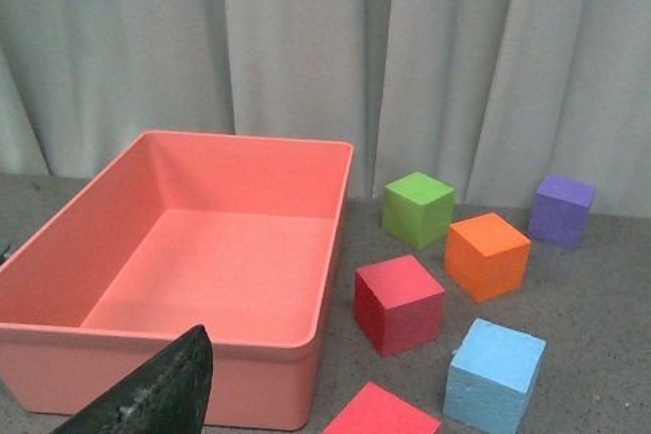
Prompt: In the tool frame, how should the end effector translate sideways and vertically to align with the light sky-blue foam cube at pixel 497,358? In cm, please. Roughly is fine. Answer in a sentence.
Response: In the gripper's frame, pointing the fingers straight at the light sky-blue foam cube at pixel 497,358 calls for a shift of 8 cm to the right and 21 cm down.

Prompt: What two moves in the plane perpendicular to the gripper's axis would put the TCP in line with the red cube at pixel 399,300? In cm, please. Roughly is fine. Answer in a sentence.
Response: To center the red cube at pixel 399,300 on the tool axis, the gripper moves 1 cm to the right and 20 cm down.

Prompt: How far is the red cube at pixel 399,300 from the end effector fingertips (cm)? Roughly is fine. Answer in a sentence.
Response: The fingertips are 35 cm from the red cube at pixel 399,300.

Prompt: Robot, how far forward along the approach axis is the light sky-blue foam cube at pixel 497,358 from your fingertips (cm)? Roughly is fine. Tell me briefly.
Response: Close to 23 cm.

